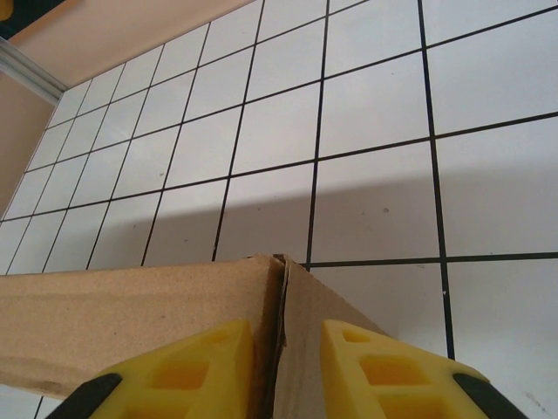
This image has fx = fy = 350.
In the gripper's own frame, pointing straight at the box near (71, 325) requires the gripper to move down.
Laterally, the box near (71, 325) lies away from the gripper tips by 8.9 centimeters left.
